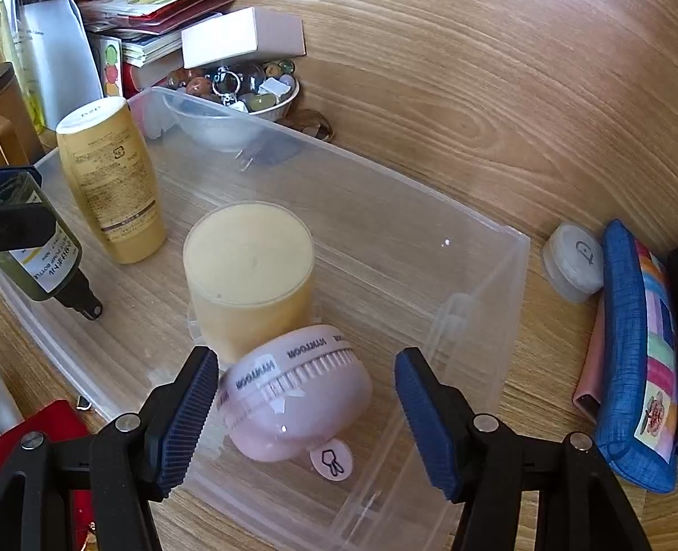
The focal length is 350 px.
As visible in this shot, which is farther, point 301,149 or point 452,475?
point 301,149

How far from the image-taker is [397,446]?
165 millimetres

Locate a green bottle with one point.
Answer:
(43,258)

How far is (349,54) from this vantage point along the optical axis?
0.240m

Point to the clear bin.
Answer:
[472,301]

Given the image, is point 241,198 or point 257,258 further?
point 241,198

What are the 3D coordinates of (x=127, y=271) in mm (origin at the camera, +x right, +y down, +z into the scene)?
(-133, -2, 191)

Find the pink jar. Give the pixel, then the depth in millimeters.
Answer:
(295,392), 109 millimeters

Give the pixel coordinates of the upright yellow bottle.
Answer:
(113,179)

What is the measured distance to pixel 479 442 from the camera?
70 millimetres

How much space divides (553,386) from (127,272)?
29.4cm

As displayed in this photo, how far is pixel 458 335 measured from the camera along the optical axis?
0.190 meters

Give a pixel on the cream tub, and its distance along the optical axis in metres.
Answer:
(248,269), 0.129 metres

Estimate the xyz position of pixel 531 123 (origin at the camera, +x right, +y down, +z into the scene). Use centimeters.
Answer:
(15.1, -11.4, 21.9)

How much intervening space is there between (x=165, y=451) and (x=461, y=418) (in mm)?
72

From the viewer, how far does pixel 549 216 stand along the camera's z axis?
265 millimetres

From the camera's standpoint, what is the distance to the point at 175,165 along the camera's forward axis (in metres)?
0.247

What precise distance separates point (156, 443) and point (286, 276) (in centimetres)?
7.8

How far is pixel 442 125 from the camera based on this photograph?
0.255 metres

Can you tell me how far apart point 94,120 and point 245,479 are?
18.2 cm

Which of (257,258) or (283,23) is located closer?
(257,258)

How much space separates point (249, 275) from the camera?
0.418ft
